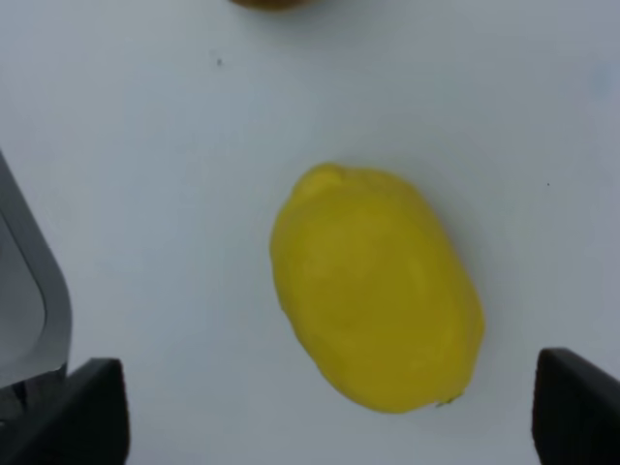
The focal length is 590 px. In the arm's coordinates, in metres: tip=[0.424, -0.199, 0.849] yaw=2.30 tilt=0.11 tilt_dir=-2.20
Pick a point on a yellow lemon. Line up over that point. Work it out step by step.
Yellow lemon: pixel (378, 291)
Spot straight below the gripper: (318, 274)
Gap right in the picture ≈ 0.018 m
Gap up in the picture ≈ -0.005 m
Picture right, in the arm's axes = (cos(yaw), sin(yaw)) = (cos(2.30), sin(2.30)) = (-0.666, 0.746)
Picture up, in the arm's axes = (-sin(yaw), cos(yaw)) = (-0.746, -0.666)
Move = gap right × picture right + gap up × picture up = 0.018 × (-0.666, 0.746) + (-0.005) × (-0.746, -0.666) = (-0.008, 0.017) m
Target = tip + move = (0.424, -0.199) + (-0.008, 0.017) = (0.416, -0.182) m
Length of the move = √((-0.008)² + 0.017²) = 0.019 m
Lined up before the move (within 0.02 m)? 0.019 < 0.02, so yes
